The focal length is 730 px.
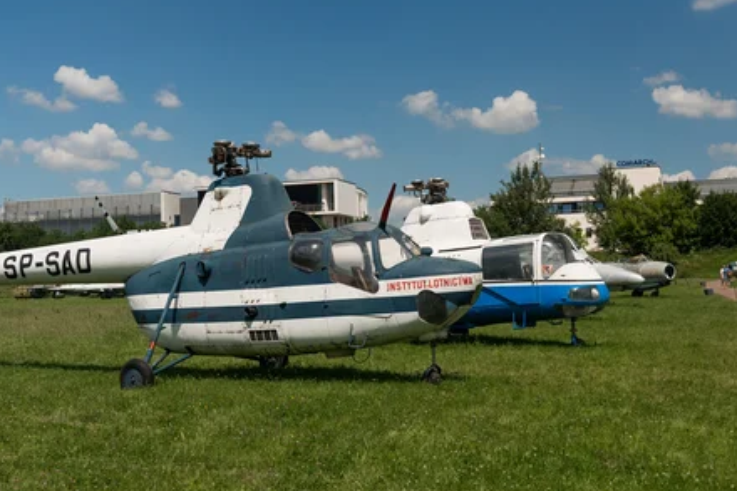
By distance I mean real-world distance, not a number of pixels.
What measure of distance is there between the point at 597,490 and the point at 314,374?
7796 mm

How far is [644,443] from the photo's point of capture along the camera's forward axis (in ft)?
27.7

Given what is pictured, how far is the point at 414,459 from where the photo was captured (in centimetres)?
775

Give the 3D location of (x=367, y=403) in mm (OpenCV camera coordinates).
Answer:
(-17, 2342, 10807)

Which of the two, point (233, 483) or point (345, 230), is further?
point (345, 230)

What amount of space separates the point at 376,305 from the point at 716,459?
229 inches

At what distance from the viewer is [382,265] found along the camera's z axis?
12571mm

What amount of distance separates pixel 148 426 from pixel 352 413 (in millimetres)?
2810

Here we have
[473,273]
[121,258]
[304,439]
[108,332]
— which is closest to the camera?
[304,439]

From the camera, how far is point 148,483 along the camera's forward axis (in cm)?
705

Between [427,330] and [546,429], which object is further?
[427,330]

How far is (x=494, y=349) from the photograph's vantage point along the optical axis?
60.3 ft

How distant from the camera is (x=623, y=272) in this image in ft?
87.2

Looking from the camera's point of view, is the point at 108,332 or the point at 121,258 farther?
the point at 108,332

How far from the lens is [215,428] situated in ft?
30.7

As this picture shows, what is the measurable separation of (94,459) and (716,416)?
803 centimetres

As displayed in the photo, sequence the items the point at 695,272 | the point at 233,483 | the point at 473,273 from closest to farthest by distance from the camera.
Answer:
the point at 233,483 → the point at 473,273 → the point at 695,272

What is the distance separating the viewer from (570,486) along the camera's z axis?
22.6 feet

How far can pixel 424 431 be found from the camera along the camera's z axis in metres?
8.96

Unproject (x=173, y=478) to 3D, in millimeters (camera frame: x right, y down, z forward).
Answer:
(-1987, 2374, 7252)

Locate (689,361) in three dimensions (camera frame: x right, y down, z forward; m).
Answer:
(6.71, 2.44, 15.79)

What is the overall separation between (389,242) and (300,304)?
1.90 metres

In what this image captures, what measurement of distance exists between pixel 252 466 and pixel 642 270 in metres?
35.6
